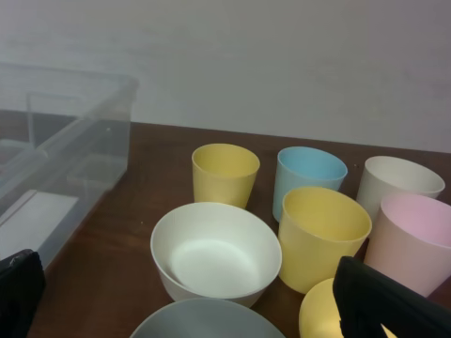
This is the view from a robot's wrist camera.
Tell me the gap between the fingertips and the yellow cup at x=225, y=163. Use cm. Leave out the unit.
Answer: 29.1
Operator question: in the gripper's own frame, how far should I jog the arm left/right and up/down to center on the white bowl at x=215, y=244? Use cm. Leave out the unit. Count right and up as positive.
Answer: [3.3, -14.4]
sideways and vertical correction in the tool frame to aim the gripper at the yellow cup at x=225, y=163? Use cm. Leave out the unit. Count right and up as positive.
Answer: [5.0, -8.1]
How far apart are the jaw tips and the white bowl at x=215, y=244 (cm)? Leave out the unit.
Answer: 24.6
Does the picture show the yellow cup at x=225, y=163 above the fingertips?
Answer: yes
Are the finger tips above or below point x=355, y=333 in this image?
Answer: above
